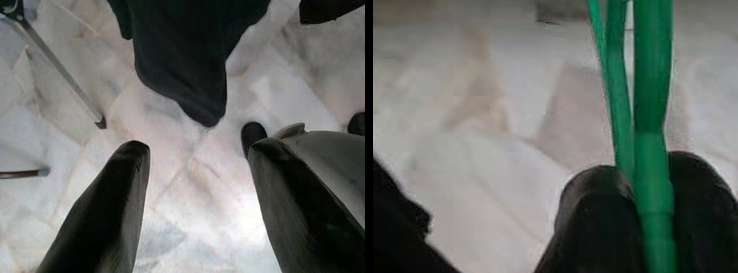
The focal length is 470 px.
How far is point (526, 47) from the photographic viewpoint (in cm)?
99.1

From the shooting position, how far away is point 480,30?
1.019m

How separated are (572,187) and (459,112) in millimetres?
860

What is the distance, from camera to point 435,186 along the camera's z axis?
2.728 feet

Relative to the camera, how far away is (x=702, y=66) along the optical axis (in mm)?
948

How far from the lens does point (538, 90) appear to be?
0.933 metres

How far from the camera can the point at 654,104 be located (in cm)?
7.8

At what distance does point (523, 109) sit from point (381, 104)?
275 millimetres

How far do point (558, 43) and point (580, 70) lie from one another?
0.084 metres

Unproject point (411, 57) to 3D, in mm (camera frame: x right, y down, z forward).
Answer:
(-295, -161, 981)

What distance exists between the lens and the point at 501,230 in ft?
2.591

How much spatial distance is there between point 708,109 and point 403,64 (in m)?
0.613

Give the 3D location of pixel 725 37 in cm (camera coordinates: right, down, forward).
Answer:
(35.3, -20.4, 98.6)

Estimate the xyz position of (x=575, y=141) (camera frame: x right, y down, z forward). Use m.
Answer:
(0.036, 0.011, 0.870)

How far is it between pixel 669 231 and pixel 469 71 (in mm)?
929

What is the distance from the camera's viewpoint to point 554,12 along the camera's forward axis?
3.414 feet

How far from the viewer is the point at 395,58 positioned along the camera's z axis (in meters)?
0.978

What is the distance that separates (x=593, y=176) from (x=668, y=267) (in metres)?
0.019
